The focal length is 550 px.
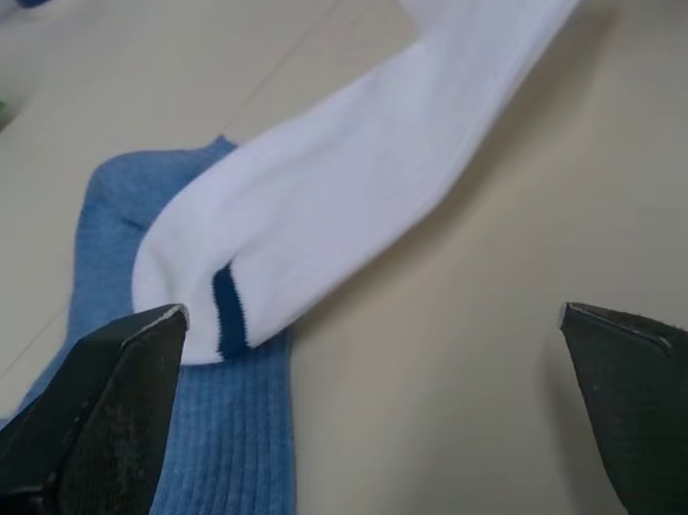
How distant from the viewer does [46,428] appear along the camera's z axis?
6.0cm

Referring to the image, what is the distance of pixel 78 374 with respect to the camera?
68mm

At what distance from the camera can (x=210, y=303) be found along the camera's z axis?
0.461ft

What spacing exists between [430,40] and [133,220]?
0.118 meters

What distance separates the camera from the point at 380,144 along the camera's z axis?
5.88 inches

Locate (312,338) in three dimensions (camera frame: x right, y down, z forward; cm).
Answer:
(-0.8, 2.1, 13.9)

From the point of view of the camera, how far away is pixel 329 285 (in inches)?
5.43

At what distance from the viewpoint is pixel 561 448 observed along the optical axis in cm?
10.2

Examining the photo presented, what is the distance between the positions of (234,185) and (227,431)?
7.9cm

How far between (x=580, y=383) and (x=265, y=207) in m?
0.092

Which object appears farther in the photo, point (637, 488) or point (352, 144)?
point (352, 144)

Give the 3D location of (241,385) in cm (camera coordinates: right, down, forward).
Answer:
(-2.5, 3.2, 13.3)

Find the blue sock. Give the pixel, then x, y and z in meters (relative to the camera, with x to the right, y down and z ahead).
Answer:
[210,489], at (-0.029, 0.050, 0.116)

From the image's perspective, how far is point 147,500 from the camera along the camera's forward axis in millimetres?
75

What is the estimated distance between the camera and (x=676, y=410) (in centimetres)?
6.9

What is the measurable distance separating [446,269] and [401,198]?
0.071 feet

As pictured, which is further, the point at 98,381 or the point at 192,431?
the point at 192,431
